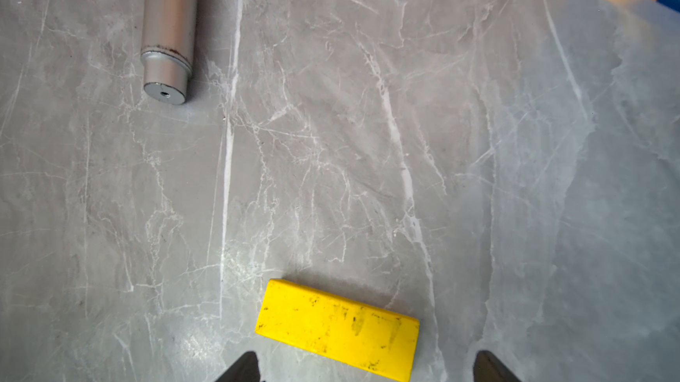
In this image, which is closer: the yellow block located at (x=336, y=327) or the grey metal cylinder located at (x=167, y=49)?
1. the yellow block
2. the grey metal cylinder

1

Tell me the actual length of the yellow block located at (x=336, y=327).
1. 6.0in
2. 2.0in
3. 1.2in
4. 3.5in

4

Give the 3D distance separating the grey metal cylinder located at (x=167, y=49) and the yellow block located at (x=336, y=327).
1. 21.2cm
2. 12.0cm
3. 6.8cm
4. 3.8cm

1

